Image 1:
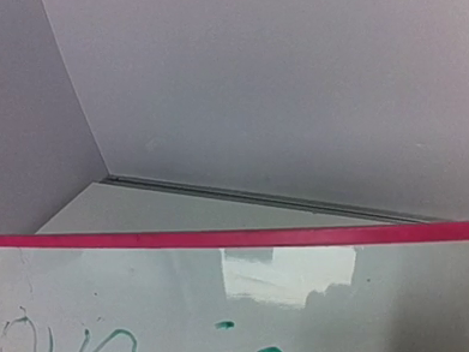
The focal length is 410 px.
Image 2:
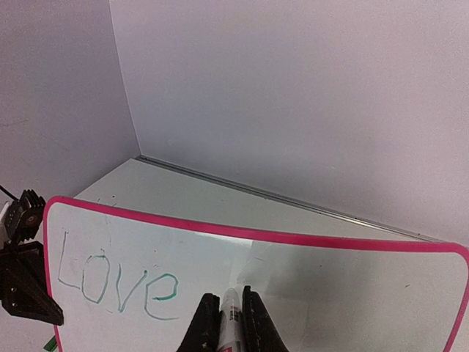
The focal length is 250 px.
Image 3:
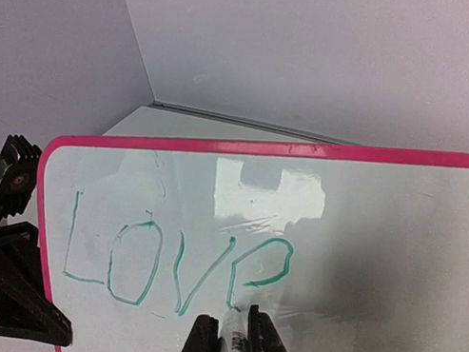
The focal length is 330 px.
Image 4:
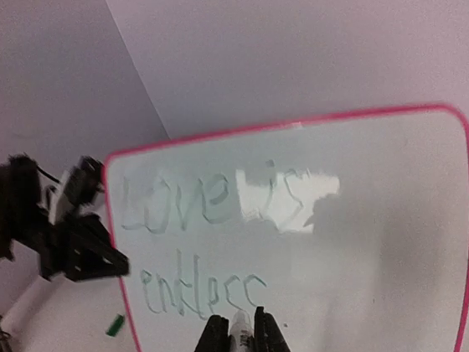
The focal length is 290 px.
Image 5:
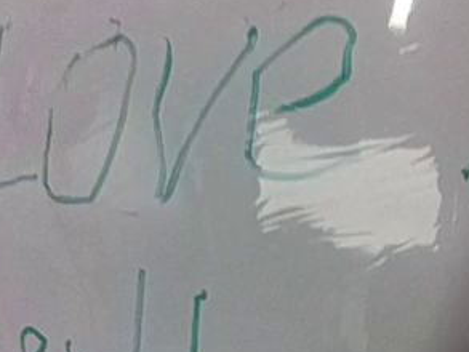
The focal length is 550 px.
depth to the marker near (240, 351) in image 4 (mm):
71
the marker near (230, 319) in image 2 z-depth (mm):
73
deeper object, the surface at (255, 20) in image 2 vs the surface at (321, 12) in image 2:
surface at (255, 20) in image 2
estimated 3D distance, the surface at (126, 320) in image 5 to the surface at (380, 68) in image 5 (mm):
99
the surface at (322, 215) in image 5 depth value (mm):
128
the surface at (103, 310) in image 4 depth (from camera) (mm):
440
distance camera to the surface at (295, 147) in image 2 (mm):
508
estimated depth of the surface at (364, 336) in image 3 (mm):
118
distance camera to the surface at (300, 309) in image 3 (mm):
126
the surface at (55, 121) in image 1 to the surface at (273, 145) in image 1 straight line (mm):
430
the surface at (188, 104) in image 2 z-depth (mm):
605
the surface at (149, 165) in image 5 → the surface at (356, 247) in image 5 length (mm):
58
